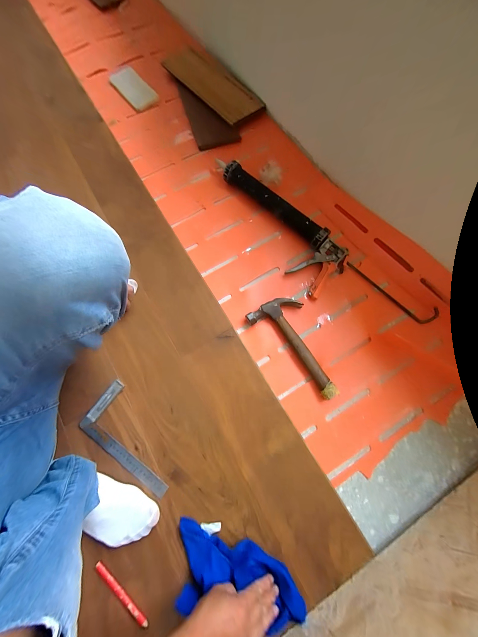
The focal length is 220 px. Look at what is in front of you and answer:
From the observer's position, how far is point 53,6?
3.157 feet

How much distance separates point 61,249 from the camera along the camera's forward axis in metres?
0.178

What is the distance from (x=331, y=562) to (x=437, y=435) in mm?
357

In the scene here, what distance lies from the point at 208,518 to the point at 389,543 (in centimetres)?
36.6

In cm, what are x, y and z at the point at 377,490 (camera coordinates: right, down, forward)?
(30.4, 37.7, 47.4)

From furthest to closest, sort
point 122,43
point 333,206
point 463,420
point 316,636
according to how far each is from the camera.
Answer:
point 122,43
point 333,206
point 463,420
point 316,636

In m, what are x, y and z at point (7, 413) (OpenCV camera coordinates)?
(-0.299, 0.123, 0.280)

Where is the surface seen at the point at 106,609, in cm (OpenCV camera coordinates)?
(-24.2, 53.1, 39.5)

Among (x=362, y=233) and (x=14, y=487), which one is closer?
(x=14, y=487)

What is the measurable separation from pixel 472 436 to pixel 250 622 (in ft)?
1.904

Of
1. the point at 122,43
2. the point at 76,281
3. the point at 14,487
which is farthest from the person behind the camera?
the point at 122,43

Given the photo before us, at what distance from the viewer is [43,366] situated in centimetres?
24.6

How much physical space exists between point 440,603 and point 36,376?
0.644 meters

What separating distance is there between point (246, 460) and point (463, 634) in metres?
0.352

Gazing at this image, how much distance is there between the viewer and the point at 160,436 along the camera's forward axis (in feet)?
1.623

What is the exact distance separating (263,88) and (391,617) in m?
1.660

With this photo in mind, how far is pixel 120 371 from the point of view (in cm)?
54.0

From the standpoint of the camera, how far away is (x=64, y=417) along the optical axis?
1.604 ft

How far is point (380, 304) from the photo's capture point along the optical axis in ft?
1.925

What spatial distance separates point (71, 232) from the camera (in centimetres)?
18.7

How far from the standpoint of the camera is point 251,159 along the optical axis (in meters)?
0.734

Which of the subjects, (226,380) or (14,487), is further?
(226,380)

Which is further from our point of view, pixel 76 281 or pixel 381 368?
pixel 381 368
